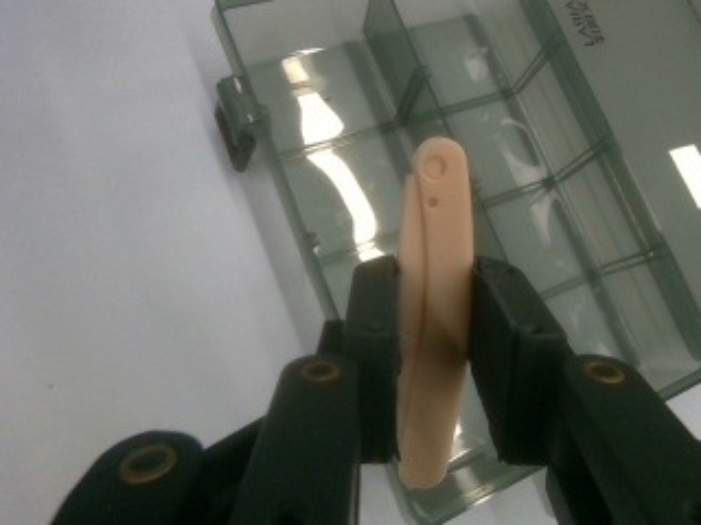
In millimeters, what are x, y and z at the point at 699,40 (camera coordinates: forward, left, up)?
(242, -190, 121)

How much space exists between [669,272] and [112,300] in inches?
8.48

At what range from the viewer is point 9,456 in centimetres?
17.2

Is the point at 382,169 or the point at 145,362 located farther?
the point at 382,169

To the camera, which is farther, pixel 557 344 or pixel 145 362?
pixel 145 362

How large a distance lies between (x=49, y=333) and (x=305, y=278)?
0.310 feet

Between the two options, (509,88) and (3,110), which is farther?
(509,88)

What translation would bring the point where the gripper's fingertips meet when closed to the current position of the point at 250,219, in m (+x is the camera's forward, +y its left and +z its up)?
(0.088, 0.058, 0.024)

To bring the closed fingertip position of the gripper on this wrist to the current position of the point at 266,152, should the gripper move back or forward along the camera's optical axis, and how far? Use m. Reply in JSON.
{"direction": "forward", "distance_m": 0.061}

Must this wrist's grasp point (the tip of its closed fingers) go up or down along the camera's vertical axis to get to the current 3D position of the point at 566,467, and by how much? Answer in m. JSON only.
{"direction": "down", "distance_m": 0.022}

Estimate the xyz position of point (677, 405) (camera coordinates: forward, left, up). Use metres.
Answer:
(0.204, -0.149, -0.065)

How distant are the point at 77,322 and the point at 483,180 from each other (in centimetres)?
17.4

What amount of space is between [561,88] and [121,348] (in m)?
0.21

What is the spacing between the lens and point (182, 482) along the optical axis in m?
0.05

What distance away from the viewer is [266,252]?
0.20 meters

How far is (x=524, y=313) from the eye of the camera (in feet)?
0.23

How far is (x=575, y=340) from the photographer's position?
202 mm

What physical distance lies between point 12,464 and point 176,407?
54 millimetres

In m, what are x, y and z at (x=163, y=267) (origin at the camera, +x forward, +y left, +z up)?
(0.191, 0.072, -0.002)

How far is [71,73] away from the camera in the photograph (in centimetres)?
20.4

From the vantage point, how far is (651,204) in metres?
0.22

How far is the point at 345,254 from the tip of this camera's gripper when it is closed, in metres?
0.09

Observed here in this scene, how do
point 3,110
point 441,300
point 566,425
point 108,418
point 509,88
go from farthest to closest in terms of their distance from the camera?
1. point 509,88
2. point 3,110
3. point 108,418
4. point 441,300
5. point 566,425

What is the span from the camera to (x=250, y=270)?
0.640 ft

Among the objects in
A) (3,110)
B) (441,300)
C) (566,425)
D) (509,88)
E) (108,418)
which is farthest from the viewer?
(509,88)

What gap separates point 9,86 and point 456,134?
0.608 ft

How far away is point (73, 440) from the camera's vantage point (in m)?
0.17
